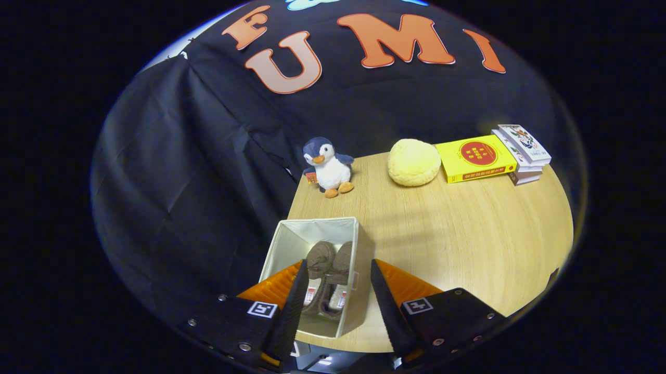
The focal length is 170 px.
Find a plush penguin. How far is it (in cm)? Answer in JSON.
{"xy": [329, 168], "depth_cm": 53.0}
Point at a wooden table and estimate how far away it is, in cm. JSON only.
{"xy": [458, 234], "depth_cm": 33.6}
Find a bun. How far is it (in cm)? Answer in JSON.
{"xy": [413, 162], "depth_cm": 41.6}
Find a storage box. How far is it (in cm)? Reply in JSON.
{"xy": [291, 244], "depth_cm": 38.9}
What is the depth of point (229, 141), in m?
0.697
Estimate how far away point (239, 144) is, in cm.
73.1
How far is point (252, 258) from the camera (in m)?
0.710
